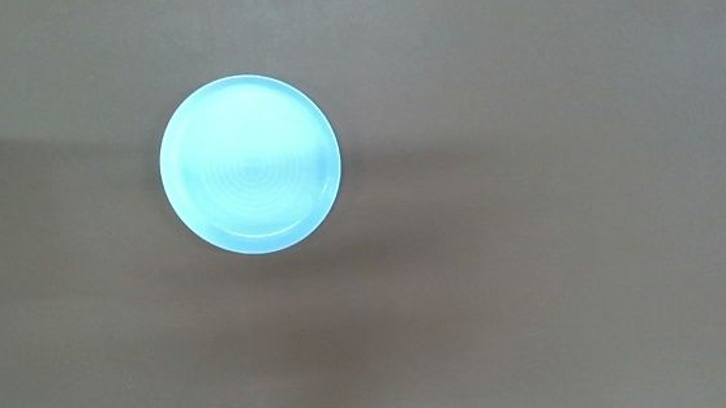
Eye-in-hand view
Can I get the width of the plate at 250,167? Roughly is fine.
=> Approx. 19 centimeters.
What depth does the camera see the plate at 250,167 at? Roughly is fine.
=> Approx. 54 centimeters.
